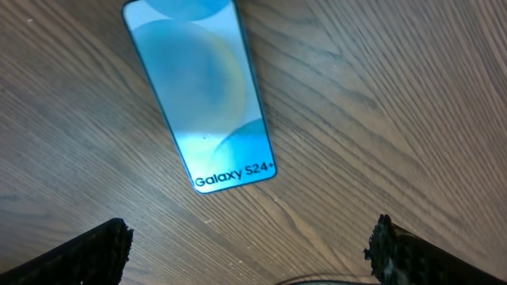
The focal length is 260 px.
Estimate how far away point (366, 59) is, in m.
0.200
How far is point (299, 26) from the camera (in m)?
0.187
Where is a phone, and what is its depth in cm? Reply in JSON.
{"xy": [187, 32], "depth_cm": 17.4}
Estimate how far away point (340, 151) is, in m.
0.231
